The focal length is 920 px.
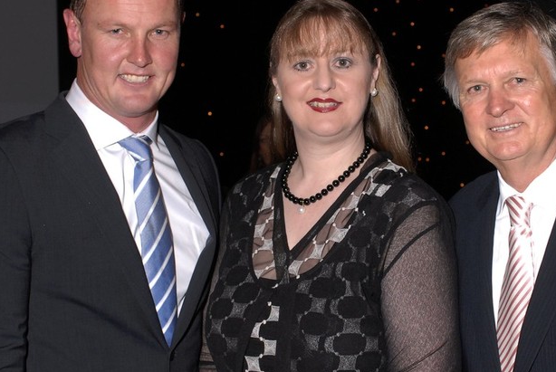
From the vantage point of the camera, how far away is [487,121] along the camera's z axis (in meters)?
2.10

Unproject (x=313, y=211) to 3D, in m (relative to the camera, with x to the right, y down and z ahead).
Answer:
(0.09, 0.06, 2.31)

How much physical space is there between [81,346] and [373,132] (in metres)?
0.97

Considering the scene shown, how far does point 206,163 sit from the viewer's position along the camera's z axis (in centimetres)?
256

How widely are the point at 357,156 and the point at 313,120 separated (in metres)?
0.17

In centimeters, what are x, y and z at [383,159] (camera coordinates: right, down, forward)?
(27, -7, 235)

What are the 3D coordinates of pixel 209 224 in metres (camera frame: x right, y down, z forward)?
(-0.17, 0.10, 2.35)

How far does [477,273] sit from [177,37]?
93cm

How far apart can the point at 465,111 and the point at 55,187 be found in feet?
3.16

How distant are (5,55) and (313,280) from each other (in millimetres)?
4129

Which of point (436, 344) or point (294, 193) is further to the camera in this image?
point (294, 193)

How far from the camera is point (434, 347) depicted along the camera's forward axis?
2.03 m

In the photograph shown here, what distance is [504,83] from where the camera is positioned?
2093mm

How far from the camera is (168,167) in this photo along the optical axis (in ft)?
7.81

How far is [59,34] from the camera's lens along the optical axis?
604cm

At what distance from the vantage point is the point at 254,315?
2194 millimetres

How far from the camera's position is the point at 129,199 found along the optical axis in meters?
2.17

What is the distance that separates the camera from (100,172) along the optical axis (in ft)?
6.87

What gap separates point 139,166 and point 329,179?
480 millimetres
